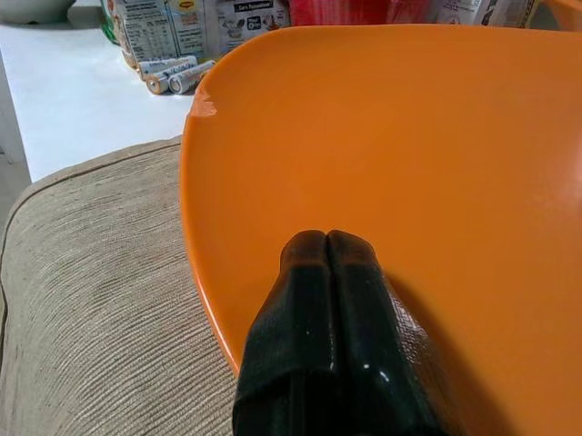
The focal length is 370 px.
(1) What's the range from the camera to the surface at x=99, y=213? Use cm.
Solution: 15.7 centimetres.
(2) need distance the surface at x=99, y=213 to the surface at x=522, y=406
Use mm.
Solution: 162 millimetres.
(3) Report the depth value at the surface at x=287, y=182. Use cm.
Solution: 13.3 centimetres.
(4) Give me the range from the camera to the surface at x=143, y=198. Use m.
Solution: 0.162 metres.
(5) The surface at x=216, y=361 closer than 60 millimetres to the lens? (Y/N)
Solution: N.
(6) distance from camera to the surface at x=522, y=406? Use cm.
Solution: 8.8 centimetres.
